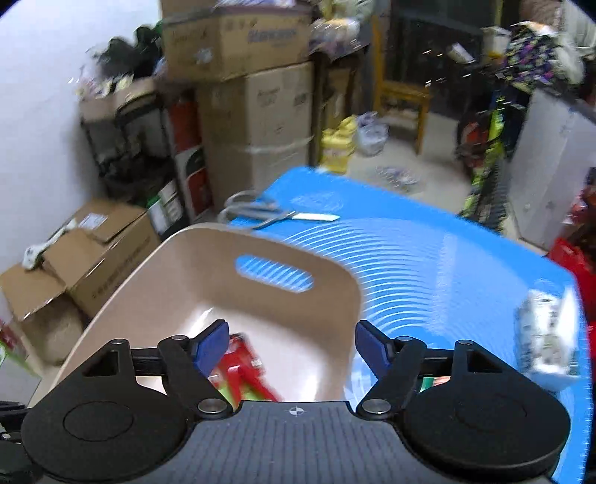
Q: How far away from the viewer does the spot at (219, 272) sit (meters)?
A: 0.300 meters
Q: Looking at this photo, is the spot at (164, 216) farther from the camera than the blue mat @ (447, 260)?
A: Yep
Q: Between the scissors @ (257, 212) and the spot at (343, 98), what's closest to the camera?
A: The scissors @ (257, 212)
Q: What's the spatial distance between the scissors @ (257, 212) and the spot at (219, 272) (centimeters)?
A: 19.0 centimeters
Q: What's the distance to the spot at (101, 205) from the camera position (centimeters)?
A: 88.4 centimeters
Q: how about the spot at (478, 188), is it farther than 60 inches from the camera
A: Nope
